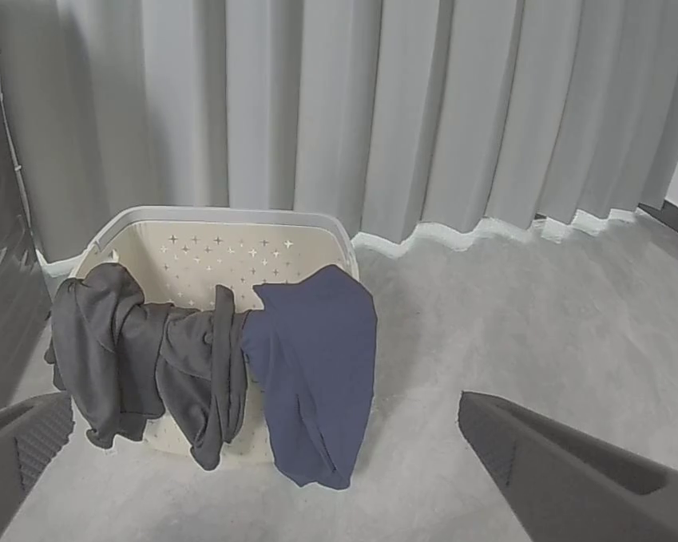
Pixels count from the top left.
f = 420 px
- dist pixel (366, 51) to the dark grey garment at (137, 359)? A rough figure will do.
- Roughly 851 mm in a straight line.
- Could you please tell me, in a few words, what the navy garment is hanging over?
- The basket's front edge.
- Can you estimate how far the navy garment at (313, 365) is from the cream laundry basket at (192, 255)? A rough figure will do.
- Straight line: 354 mm.
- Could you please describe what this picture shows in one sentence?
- A cream laundry basket with dark grey and navy clothes draped over its front edge stands on a pale grey floor in front of a light grey curtain, with two gripper fingers in the foreground.
- Is pixel (387, 255) farther from the camera than the cream laundry basket at (192, 255), or is it the other way around?
- It's pixel (387, 255).
- Looking at this photo, what's the depth of pixel (475, 297)? A rough figure will do.
- Around 1107 mm.
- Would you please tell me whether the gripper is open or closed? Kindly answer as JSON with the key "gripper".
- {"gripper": "open"}
